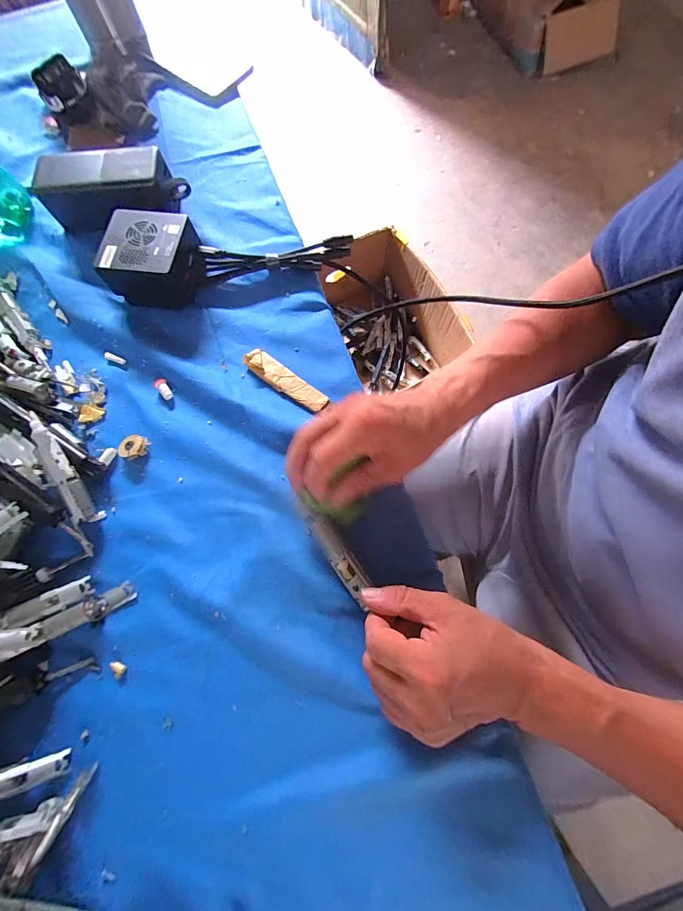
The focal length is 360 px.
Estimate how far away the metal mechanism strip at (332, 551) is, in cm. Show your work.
Edges: (300, 496), (364, 609)
True size ≈ 10.2 cm
Size in the image = √((364 − 300)² + (609 − 496)²) = 130 px
Distance = focal length × true size / size in the image = 360 × 10.2 / 130 = 28.2 cm
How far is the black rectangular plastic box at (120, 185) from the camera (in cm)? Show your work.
Edges: (36, 197), (187, 181)
True size ≈ 16.2 cm
Size in the image = √((187 − 36)² + (197 − 181)²) = 152 px
Distance = focal length × true size / size in the image = 360 × 16.2 / 152 = 38.4 cm
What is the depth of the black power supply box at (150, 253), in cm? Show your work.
Edges: (94, 259), (204, 259)
True size ≈ 10.9 cm
Size in the image = 204 − 94 = 110 px
Distance = focal length × true size / size in the image = 360 × 10.9 / 110 = 35.7 cm
